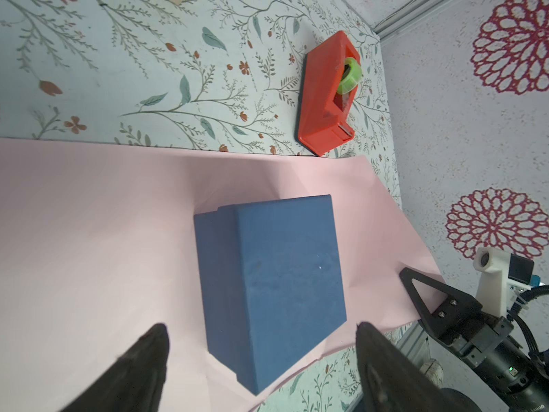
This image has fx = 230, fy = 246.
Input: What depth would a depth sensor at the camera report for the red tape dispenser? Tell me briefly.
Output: Approximately 323 millimetres.
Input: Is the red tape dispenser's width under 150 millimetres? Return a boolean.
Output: True
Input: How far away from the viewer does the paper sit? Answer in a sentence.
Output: That's 166 millimetres.
